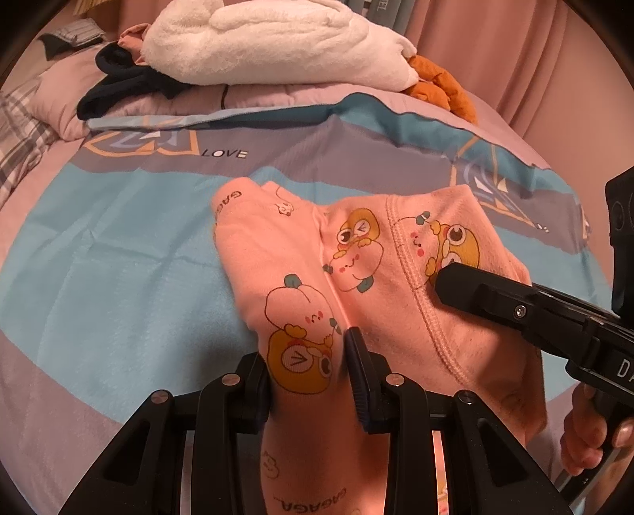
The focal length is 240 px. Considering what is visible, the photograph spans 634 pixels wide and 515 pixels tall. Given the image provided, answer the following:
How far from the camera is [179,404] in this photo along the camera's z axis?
63mm

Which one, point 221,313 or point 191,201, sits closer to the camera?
point 221,313

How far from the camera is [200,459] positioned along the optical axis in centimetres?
4.0

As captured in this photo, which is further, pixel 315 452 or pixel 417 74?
pixel 417 74

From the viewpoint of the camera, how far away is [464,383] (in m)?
0.092

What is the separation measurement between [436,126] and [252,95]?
30.0 cm

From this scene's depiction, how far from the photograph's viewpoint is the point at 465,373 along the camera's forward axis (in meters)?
0.092

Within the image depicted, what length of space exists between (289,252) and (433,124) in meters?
0.363

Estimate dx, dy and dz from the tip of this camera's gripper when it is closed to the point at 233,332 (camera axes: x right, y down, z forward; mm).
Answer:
(-52, 3, 14)

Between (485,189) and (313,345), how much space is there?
1.412 ft

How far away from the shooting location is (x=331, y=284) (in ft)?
0.399

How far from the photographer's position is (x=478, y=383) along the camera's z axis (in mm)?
90

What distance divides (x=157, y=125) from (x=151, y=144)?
5.2 centimetres

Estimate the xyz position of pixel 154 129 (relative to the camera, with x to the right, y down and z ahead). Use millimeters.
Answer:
(-264, -232, 282)

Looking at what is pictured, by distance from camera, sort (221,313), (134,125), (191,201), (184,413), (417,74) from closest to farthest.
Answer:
(184,413), (221,313), (191,201), (134,125), (417,74)

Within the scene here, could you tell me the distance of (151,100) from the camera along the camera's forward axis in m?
0.276

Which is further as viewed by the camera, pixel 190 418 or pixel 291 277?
pixel 291 277

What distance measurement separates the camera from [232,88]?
0.302 m

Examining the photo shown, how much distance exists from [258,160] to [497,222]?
1.129 ft

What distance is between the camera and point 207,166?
0.792 ft

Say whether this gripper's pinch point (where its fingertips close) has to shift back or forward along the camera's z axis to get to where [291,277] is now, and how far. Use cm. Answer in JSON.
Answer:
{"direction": "back", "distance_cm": 3.1}

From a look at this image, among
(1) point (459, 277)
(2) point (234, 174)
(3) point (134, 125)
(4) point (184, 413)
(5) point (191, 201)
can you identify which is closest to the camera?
(4) point (184, 413)

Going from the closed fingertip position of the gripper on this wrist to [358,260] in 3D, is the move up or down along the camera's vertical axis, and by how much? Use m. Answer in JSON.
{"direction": "up", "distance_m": 0.041}

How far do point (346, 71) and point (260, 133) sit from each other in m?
0.178

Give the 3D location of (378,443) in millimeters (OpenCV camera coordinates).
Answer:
(25, 71, 81)

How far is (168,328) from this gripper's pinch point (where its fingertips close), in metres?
0.097

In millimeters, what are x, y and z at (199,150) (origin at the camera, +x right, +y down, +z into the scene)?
(-150, -157, 261)
